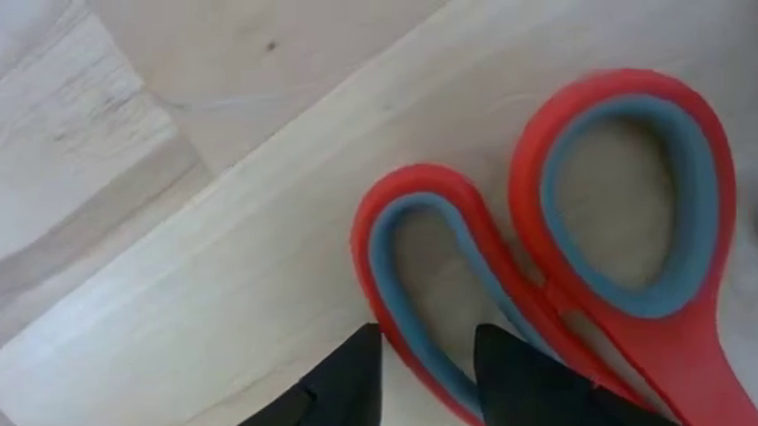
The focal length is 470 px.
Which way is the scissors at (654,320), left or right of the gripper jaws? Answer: right
